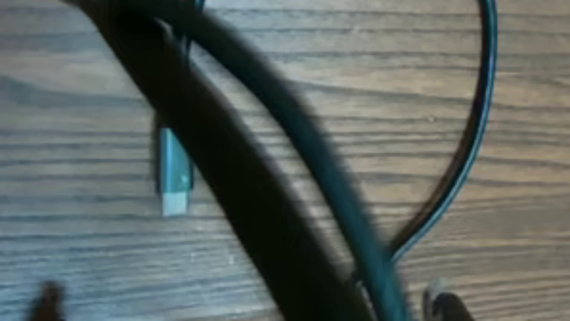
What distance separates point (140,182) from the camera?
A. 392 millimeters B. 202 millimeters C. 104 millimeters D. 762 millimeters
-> B
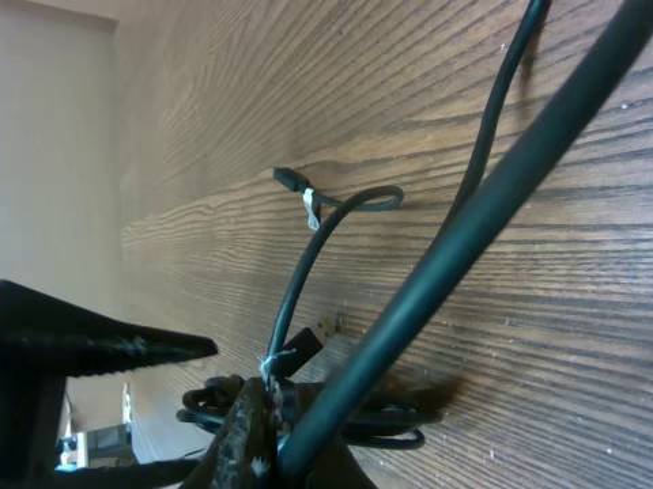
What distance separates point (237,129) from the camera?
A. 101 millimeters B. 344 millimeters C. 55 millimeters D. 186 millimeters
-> B
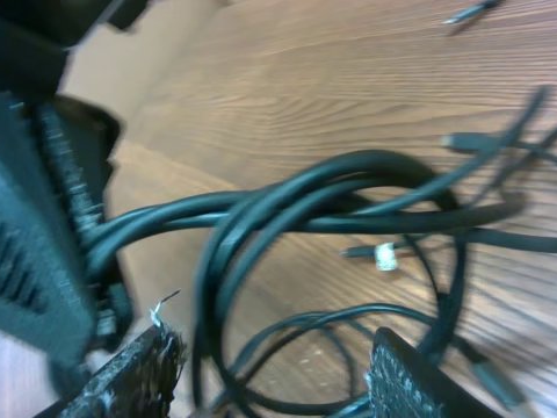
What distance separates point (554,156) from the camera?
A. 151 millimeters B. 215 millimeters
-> B
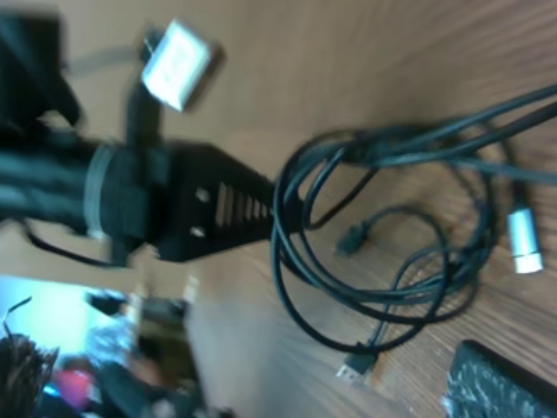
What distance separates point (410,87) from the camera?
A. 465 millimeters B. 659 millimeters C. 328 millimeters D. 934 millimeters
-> C
